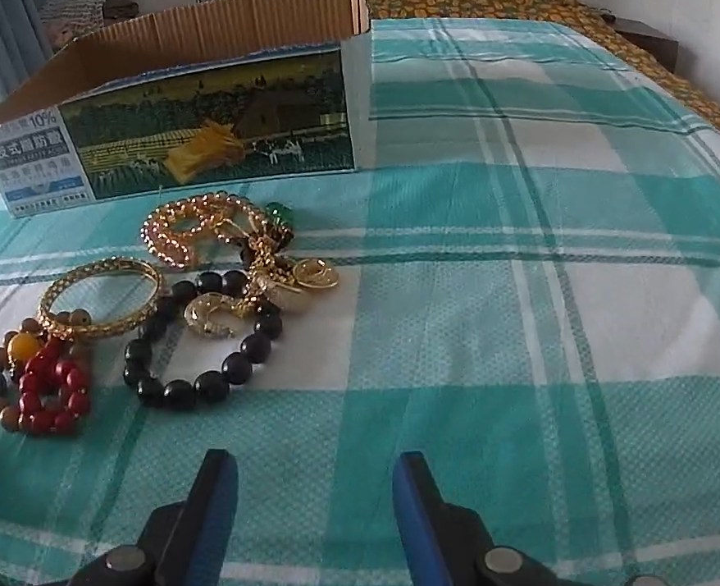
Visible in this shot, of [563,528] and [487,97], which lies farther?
[487,97]

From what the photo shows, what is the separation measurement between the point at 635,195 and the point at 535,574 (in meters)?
0.281

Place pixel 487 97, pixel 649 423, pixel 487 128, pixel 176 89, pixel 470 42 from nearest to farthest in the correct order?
pixel 649 423 < pixel 176 89 < pixel 487 128 < pixel 487 97 < pixel 470 42

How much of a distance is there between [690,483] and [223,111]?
30.1 cm

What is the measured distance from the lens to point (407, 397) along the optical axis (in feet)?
0.603

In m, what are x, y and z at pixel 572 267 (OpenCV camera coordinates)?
(0.105, -0.013, 0.234)

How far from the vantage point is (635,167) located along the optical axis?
31.0cm

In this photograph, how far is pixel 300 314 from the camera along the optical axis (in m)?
0.220

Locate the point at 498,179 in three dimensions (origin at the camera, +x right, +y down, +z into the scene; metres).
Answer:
(0.086, -0.070, 0.299)

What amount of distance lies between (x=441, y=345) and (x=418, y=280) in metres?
0.042

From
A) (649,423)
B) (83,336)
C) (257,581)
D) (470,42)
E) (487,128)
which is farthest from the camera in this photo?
(470,42)

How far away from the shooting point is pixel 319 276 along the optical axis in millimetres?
231

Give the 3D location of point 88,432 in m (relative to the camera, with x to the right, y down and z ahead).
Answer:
(-0.109, 0.056, 0.176)

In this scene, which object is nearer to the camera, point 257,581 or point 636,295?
point 257,581

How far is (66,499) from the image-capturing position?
153 millimetres

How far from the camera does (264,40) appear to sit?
429 millimetres

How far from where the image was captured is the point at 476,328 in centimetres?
20.8

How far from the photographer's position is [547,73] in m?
0.459

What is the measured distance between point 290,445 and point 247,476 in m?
0.019

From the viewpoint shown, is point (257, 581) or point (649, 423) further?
point (649, 423)

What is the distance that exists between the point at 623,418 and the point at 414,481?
11.1 centimetres

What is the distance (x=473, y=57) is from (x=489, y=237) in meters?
0.347

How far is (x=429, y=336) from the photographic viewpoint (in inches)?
8.12
